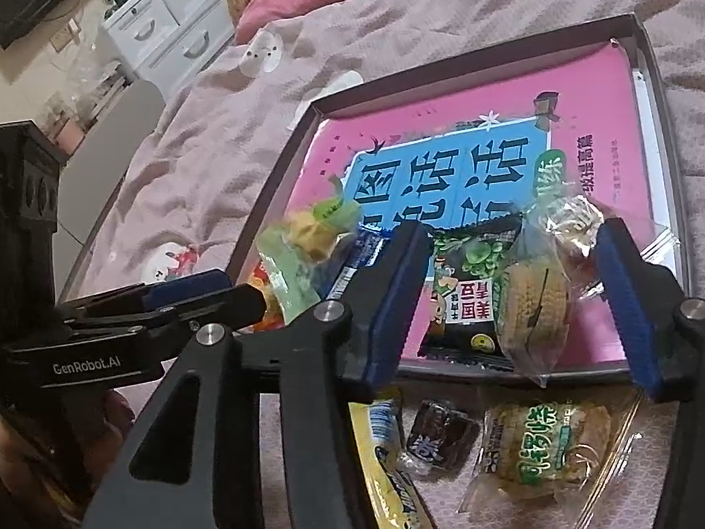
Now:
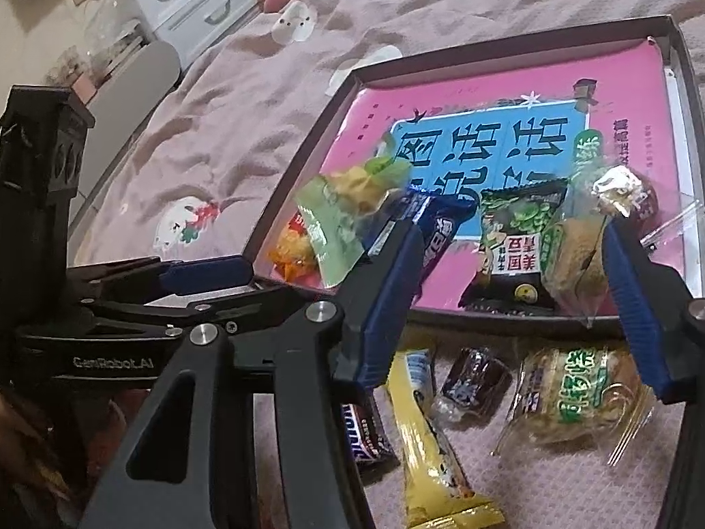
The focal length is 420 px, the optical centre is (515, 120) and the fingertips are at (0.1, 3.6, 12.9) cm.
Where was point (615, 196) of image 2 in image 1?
[572, 233]
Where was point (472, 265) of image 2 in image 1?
[427, 312]
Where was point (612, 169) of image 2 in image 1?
[570, 200]
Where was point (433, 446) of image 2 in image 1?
[397, 504]
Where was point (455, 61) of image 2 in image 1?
[413, 83]
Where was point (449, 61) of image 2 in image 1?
[407, 83]
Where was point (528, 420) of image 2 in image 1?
[492, 478]
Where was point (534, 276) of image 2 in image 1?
[489, 325]
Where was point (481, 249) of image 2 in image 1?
[433, 296]
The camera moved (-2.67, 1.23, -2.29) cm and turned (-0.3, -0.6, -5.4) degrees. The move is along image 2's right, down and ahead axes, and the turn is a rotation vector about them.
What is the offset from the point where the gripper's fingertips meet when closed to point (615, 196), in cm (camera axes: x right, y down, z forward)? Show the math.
In image 1: (572, 233)
Lens distortion: small
Without the rotation = (572, 233) rotated by (0.3, 0.6, 5.4) degrees = (566, 236)
Parallax in x = 566 − 615 = -49 px
Pixels from centre = 566 − 515 = 51 px
Depth = (focal length × move right − pixels from centre × move ahead) ÷ parallax = (420 × (-2.67) − 51 × (-2.29)) ÷ (-49) = (-1121.4 − (-116.79)) ÷ (-49) = -1004.61 ÷ (-49) = 20.5 cm
Right of the camera ≈ 5.0 cm
Down from the camera ≈ 3.8 cm
From the fingertips = (right, down, depth) − fingertips = (5.0, 3.8, 20.5) − (0.1, 3.6, 12.9) = (4.9, 0.2, 7.6) cm
Would the fingertips close on that exact spot? no
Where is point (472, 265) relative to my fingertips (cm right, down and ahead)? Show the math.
In image 1: (427, 312)
Lens distortion: too large to triangulate
Depth by eye ≈ 22.6 cm
Right of the camera ≈ -2.4 cm
Down from the camera ≈ 8.2 cm
From the fingertips = (right, down, depth) − fingertips = (-2.4, 8.2, 22.6) − (0.1, 3.6, 12.9) = (-2.5, 4.6, 9.7) cm
Would the fingertips close on that exact spot? no
